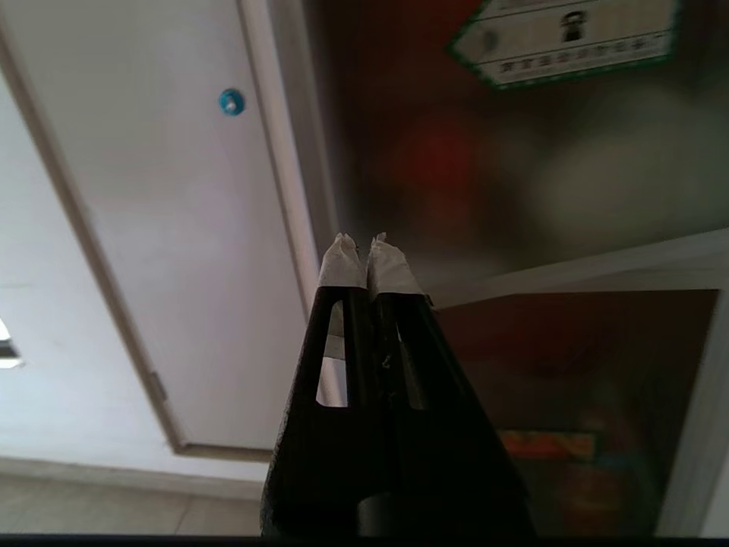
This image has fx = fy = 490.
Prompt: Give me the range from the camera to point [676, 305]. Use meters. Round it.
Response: Point [676, 305] sits 0.8 m from the camera.

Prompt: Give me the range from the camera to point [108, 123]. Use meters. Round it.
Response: Point [108, 123] sits 1.0 m from the camera.

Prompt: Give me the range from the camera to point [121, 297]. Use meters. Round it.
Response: Point [121, 297] sits 1.3 m from the camera.

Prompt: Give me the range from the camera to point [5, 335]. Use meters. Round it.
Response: Point [5, 335] sits 1.5 m from the camera.

